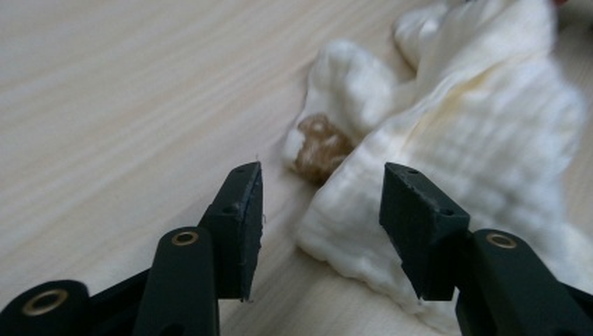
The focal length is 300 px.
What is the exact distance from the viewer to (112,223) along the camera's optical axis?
125mm

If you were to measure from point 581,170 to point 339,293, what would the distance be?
0.16 m

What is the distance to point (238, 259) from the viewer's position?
0.07m

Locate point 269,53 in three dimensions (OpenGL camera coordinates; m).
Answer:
(-0.017, 0.069, -0.184)

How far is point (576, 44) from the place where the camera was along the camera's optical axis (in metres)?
0.23

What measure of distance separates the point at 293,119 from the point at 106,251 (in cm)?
10.3

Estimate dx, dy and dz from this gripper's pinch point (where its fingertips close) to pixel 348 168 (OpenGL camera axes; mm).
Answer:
(12, 7, -11)

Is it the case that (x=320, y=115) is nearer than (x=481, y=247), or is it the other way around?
(x=481, y=247)

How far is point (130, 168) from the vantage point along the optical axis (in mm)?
137

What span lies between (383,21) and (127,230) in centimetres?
20.6

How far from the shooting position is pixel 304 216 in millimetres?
122

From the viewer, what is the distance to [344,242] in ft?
0.36

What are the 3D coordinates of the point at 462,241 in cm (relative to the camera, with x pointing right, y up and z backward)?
(3.9, -1.7, -7.0)

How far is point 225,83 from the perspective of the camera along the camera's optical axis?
0.17 meters

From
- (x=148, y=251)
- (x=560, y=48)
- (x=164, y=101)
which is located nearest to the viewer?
(x=148, y=251)

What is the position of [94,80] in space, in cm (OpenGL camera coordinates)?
(-10.6, 4.6, -15.8)

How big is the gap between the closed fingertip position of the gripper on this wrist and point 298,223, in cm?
2.3

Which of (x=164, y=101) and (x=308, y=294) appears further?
(x=164, y=101)

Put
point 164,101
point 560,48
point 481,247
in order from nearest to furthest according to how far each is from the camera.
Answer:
point 481,247 < point 164,101 < point 560,48

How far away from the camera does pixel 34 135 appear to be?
0.456 ft

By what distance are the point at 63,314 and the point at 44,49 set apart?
6.86 inches

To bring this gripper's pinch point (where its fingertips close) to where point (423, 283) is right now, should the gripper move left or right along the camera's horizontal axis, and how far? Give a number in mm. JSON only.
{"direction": "right", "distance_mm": 21}

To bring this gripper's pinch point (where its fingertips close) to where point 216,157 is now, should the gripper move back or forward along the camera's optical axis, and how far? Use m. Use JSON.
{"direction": "forward", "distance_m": 0.032}

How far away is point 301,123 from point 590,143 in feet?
0.58

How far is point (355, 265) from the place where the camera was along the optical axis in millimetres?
107

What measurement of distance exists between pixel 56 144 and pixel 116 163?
2.9 cm
